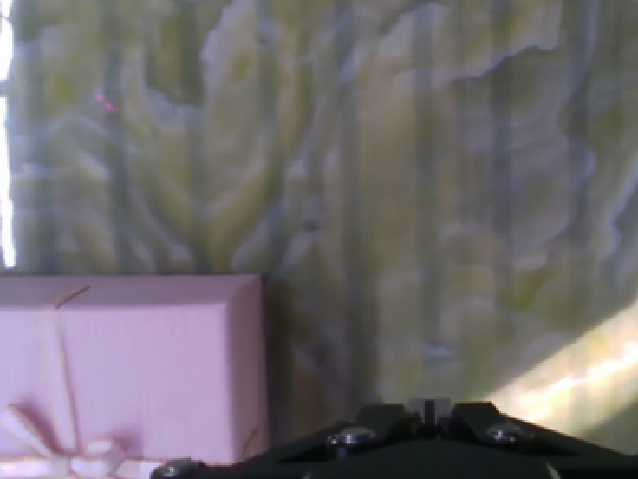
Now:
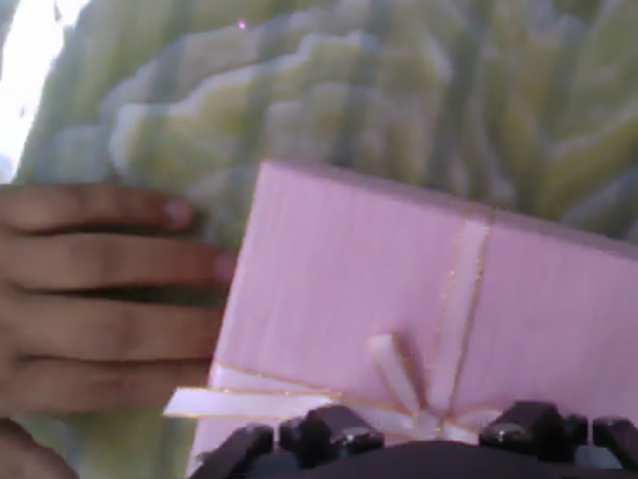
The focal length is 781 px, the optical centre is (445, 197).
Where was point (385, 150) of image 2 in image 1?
[79, 247]
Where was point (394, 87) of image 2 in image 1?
[68, 197]
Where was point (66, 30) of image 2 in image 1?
out of view
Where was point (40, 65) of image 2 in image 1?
out of view
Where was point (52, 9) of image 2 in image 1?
out of view
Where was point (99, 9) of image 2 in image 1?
out of view
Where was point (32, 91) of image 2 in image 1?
out of view
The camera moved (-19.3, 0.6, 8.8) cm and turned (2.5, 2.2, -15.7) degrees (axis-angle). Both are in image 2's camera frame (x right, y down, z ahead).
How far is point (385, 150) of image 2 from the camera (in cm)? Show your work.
Match in image 1: (79, 247)
Lens distortion: small
Corrected for the turn = (79, 247) rotated by (-2.5, -2.2, 15.7) degrees = (37, 175)
Disparity in x = 37 - 385 = -348 px
Pixels from centre = 37 - 445 = -408 px
Depth = (focal length * move right - pixels from centre * move ahead) / disparity = (781 * (-19.3) - (-408) * 8.8) / (-348) = (-15073.3 - (-3590.4)) / (-348) = -11482.9 / (-348) = 33.0 cm
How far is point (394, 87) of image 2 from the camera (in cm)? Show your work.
Match in image 1: (68, 197)
Lens distortion: small
Corrected for the turn = (68, 197) rotated by (-2.5, -2.2, 15.7) degrees = (41, 123)
Disparity in x = 41 - 394 = -353 px
Pixels from centre = 41 - 445 = -404 px
Depth = (focal length * move right - pixels from centre * move ahead) / disparity = (781 * (-19.3) - (-404) * 8.8) / (-353) = (-15073.3 - (-3555.2)) / (-353) = -11518.1 / (-353) = 32.6 cm
